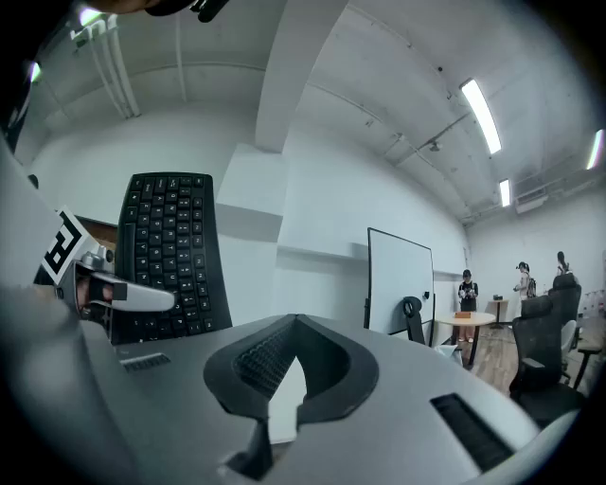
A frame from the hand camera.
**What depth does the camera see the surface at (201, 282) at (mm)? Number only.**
156

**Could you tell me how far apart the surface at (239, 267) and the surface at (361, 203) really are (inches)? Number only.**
50.0

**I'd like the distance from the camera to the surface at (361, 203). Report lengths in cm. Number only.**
138.5

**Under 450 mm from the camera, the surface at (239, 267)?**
nope

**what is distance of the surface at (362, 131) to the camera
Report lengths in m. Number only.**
1.515

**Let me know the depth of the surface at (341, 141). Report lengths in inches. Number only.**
61.6

